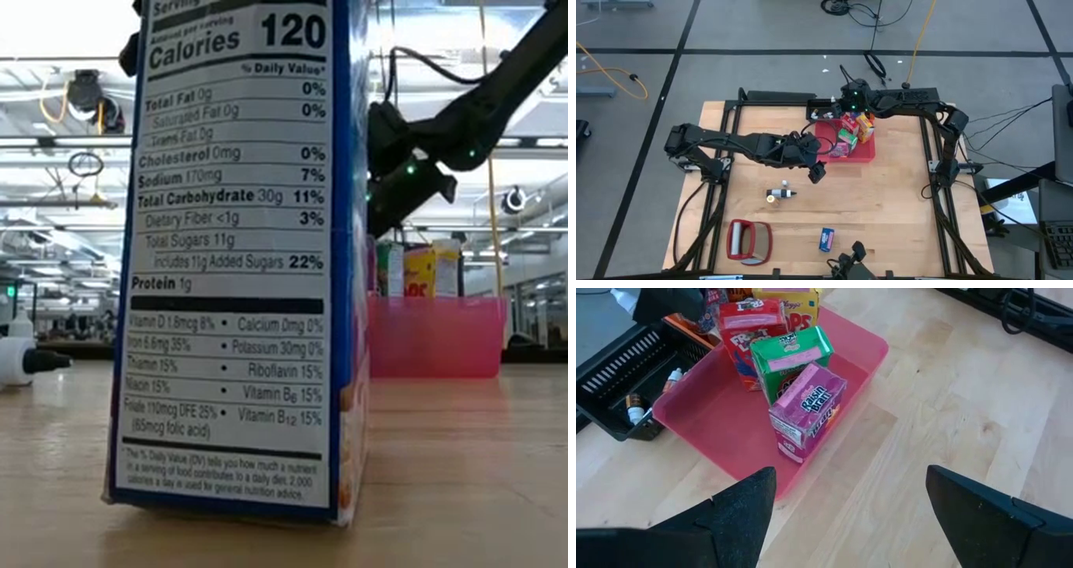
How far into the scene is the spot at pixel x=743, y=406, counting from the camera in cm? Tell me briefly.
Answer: I'd estimate 36.2 centimetres.
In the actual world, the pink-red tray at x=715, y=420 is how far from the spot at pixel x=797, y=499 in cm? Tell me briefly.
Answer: approx 16.0 centimetres
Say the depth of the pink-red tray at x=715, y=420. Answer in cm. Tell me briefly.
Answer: Estimated at 35.2 centimetres.
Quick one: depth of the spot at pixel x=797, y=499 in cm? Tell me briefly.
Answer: Its depth is about 31.6 centimetres.
